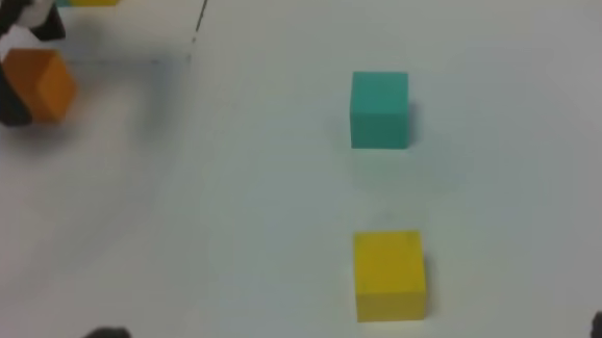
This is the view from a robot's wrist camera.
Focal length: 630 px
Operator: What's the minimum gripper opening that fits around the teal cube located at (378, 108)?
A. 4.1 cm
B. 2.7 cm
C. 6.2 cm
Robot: A
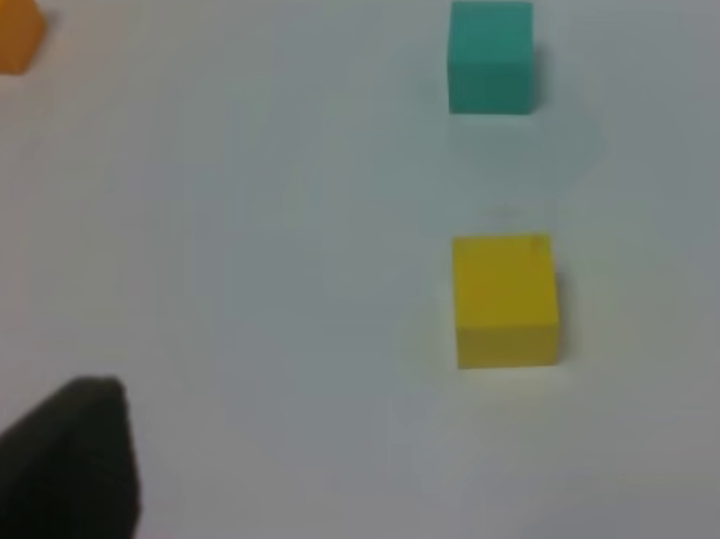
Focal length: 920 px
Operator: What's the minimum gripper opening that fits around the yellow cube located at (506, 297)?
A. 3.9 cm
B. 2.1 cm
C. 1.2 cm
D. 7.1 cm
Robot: A
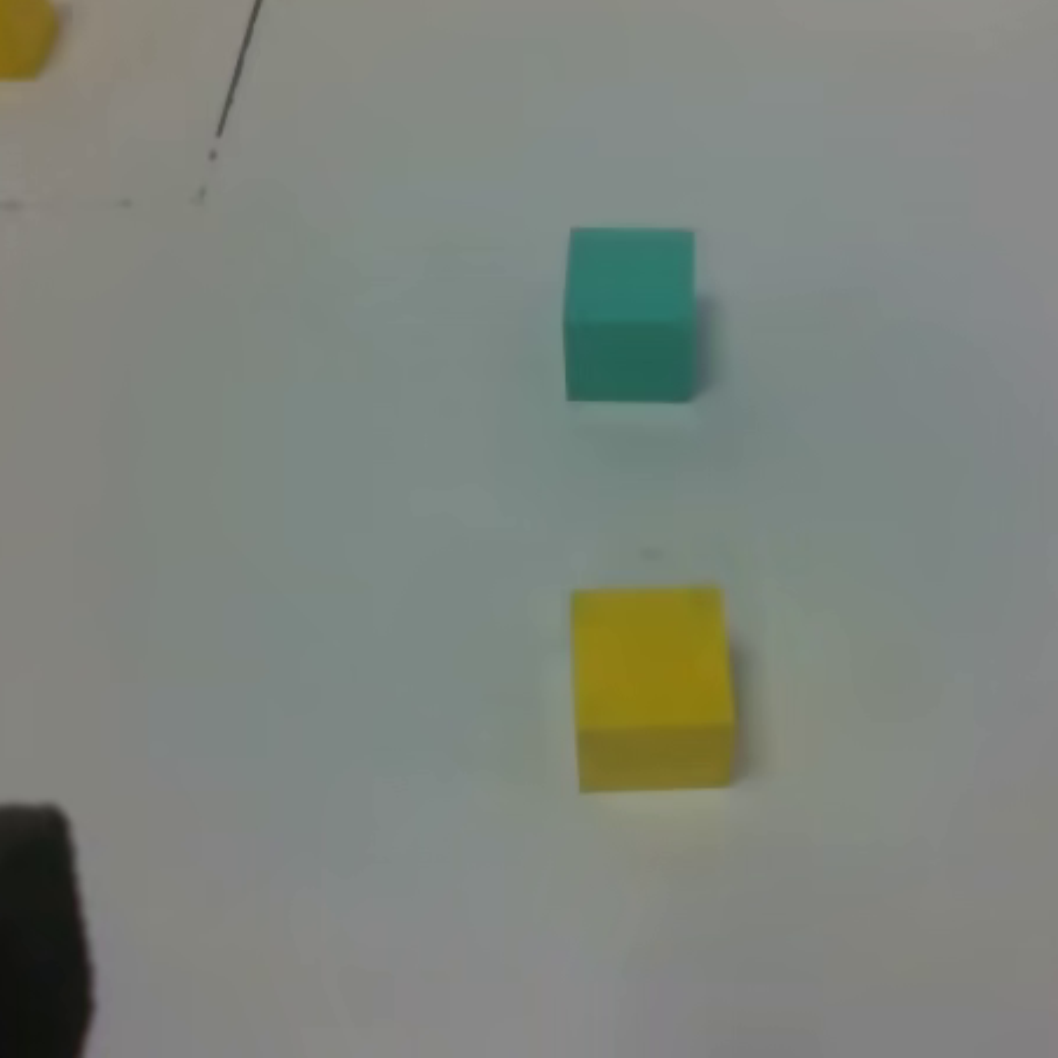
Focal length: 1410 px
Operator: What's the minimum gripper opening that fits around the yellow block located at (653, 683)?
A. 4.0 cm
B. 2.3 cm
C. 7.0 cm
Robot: A
